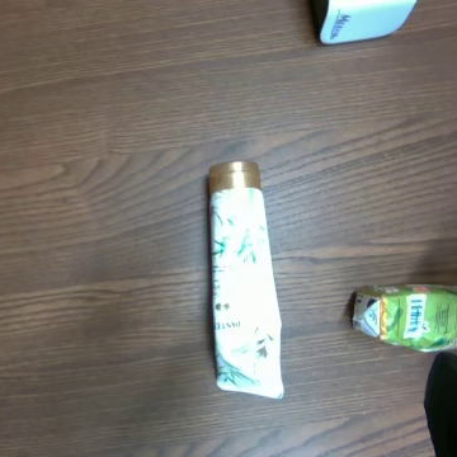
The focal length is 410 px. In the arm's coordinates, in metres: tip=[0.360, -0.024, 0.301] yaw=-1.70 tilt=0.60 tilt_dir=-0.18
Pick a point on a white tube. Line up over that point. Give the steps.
White tube: at (244, 291)
Spot straight below the gripper: (190, 310)
Offset right in the image ~ 0.045 m
Offset up in the image ~ 0.019 m
Image right, in the arm's axes = (cos(yaw), sin(yaw)) = (cos(-1.70), sin(-1.70)) = (-0.129, -0.992)
Image up, in the arm's axes = (-sin(yaw), cos(yaw)) = (0.992, -0.129)
Move = offset right * image right + offset up * image up = 0.045 * (-0.129, -0.992) + 0.019 * (0.992, -0.129) = (0.013, -0.047) m
Target = tip + move = (0.360, -0.024) + (0.013, -0.047) = (0.373, -0.071) m
Length of the move = sqrt(0.013**2 + (-0.047)**2) = 0.049 m
Lined up to begin with (within 0.02 m)? 0.049 >= 0.02, so no
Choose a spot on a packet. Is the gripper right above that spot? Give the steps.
Packet: at (424, 317)
Spot straight below the gripper: (190, 310)
Offset right in the image ~ 0.197 m
Offset up in the image ~ -0.003 m
Image right, in the arm's axes = (cos(yaw), sin(yaw)) = (cos(-1.70), sin(-1.70)) = (-0.129, -0.992)
Image up, in the arm's axes = (-sin(yaw), cos(yaw)) = (0.992, -0.129)
Move = offset right * image right + offset up * image up = 0.197 * (-0.129, -0.992) + (-0.003) * (0.992, -0.129) = (-0.028, -0.195) m
Target = tip + move = (0.360, -0.024) + (-0.028, -0.195) = (0.332, -0.219) m
Length of the move = sqrt((-0.028)**2 + (-0.195)**2) = 0.197 m
Lined up (within 0.02 m)? 0.197 >= 0.02, so no
